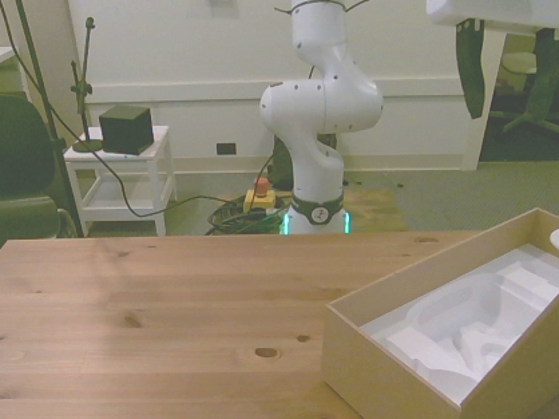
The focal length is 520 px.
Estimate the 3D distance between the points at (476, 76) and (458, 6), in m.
0.075
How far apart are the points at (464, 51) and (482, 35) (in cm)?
2.2
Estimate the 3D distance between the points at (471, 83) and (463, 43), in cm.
4.5
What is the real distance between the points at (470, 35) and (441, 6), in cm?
4.6
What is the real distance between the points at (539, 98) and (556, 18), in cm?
8.5
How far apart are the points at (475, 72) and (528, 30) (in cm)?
10.8
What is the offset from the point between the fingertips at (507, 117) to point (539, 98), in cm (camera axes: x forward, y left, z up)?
0.5, -3.9, 2.3
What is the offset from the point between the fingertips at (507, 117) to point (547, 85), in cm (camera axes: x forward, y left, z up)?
-0.3, -4.4, 3.6
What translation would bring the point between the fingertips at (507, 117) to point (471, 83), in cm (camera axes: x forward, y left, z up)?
-2.1, 5.0, 3.1
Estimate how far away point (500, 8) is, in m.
0.561
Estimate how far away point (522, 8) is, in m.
0.568
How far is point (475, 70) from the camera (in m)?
0.569
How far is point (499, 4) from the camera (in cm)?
56.0
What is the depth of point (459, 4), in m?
0.547
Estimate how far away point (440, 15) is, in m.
0.558
